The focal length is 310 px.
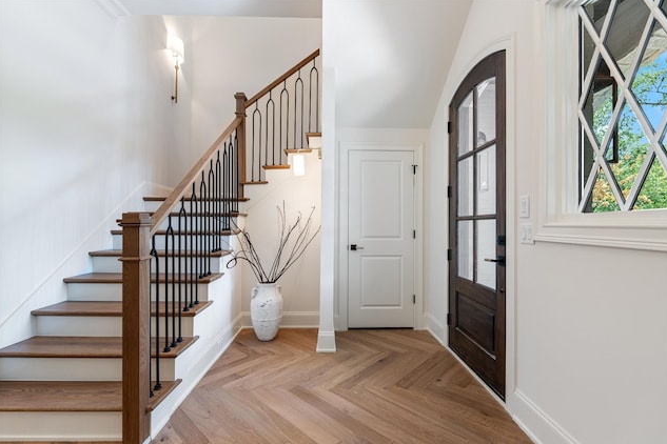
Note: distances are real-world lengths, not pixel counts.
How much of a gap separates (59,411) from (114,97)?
260 cm

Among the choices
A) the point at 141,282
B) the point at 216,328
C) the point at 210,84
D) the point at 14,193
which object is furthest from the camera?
the point at 210,84

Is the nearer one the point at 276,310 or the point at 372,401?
the point at 372,401

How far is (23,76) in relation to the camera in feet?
6.62

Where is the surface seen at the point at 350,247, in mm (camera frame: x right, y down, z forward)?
(179, 275, 3304)

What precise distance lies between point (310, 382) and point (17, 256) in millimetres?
2087

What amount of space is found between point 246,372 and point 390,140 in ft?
8.47

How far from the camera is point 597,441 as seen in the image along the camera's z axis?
1.29 meters

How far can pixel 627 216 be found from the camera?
1.24 metres

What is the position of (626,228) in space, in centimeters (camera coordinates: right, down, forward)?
(110, 3, 116)

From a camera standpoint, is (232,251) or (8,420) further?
(232,251)

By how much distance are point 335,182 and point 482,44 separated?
5.61ft

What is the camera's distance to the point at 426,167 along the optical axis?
334cm

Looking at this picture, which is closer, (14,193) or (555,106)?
(555,106)

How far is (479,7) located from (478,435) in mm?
2824

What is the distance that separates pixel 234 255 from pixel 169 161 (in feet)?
5.85

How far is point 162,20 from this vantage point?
373 centimetres

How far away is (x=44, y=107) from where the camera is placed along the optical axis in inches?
86.1

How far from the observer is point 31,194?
210 cm

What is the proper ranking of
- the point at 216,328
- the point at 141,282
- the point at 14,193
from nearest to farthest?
1. the point at 141,282
2. the point at 14,193
3. the point at 216,328

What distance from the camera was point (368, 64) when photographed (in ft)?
9.43

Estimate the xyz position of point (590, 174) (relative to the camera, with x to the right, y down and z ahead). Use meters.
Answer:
(1.22, -0.23, 1.47)

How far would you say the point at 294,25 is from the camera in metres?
4.37
